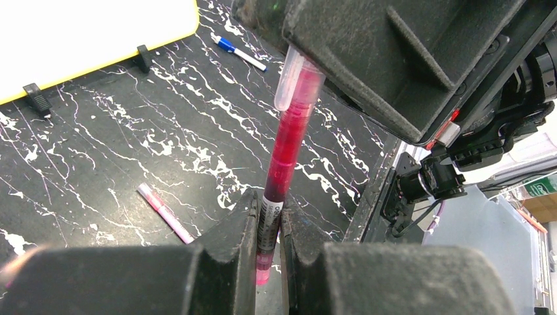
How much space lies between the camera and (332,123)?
0.600m

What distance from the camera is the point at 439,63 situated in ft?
0.338

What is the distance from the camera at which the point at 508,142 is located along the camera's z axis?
21.7cm

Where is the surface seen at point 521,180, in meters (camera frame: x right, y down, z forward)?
(0.658, 0.052, 0.742)

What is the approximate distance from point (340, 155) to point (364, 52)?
1.658 ft

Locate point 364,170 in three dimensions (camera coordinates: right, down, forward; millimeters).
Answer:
(189, 22, 589)

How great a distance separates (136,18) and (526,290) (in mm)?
1029

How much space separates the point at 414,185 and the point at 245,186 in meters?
0.352

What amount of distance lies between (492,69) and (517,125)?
0.136 meters

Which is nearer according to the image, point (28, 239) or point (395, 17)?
point (395, 17)

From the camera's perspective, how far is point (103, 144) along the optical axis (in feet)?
1.210

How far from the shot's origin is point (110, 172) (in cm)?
35.9

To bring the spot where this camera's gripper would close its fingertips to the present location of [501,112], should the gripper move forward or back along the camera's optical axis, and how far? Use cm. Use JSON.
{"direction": "forward", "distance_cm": 6.1}

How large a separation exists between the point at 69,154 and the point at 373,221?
19.80 inches

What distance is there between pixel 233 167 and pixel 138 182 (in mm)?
138

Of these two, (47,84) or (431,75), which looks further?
(47,84)

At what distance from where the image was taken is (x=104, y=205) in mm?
342

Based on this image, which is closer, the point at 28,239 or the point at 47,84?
the point at 28,239

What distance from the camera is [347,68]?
0.079 m

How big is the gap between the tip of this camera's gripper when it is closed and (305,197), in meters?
0.349

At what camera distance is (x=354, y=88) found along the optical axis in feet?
0.275

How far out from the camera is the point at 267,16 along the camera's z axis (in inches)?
2.65

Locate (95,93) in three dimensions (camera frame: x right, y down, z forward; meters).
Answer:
(-0.246, -0.093, 0.389)

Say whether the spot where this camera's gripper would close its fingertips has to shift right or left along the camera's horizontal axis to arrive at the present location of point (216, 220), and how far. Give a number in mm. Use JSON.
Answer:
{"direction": "left", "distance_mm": 78}

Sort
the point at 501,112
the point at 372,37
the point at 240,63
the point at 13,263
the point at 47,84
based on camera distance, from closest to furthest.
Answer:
the point at 372,37 → the point at 501,112 → the point at 13,263 → the point at 47,84 → the point at 240,63

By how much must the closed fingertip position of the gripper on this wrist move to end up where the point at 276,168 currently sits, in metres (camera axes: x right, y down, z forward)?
(0.003, -0.014, -0.044)

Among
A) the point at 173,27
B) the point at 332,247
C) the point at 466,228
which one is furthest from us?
the point at 466,228
